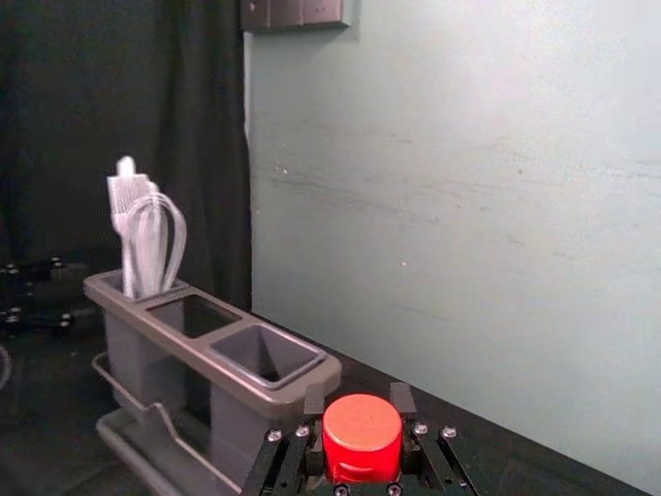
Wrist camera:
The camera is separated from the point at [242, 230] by 99.4 centimetres.
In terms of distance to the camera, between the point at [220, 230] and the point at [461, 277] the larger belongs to the point at [220, 230].
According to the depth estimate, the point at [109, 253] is 86.5 centimetres from the camera.
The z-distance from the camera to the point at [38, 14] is 68.7 centimetres.
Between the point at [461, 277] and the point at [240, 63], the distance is 65.5 centimetres.
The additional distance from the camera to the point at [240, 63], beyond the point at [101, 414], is 48.0 centimetres.
